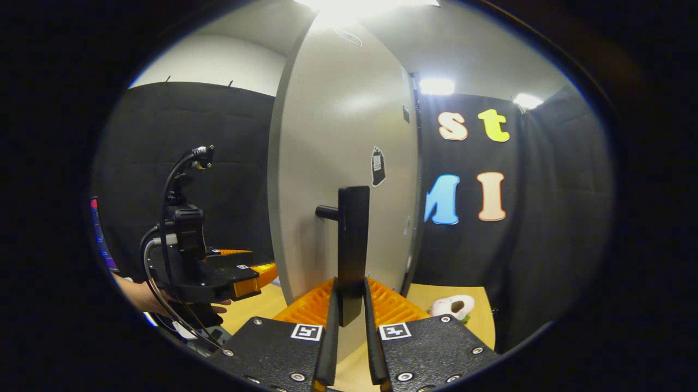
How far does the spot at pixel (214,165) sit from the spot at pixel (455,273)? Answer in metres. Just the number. 1.511
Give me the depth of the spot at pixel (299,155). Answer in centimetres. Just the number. 11.1
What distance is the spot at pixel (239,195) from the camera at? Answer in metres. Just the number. 0.914
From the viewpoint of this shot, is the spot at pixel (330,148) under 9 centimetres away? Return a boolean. False
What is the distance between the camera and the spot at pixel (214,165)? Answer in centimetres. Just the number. 78.7
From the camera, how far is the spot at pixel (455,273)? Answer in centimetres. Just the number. 71.7
